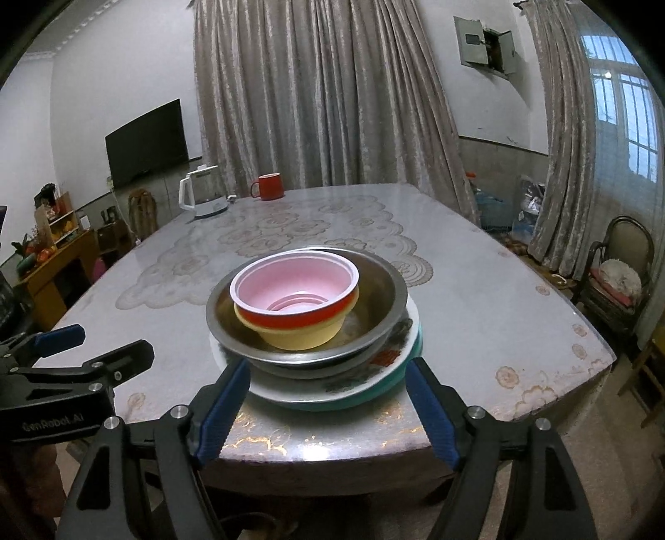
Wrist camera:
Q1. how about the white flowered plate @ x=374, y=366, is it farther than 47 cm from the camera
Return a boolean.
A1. false

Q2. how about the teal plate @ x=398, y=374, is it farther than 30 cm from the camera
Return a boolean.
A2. false

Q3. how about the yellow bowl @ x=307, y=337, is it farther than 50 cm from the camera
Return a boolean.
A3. false

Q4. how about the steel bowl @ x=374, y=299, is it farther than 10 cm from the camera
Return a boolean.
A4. true

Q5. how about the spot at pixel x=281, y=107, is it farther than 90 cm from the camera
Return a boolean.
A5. true

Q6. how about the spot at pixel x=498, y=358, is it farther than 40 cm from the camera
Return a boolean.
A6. false

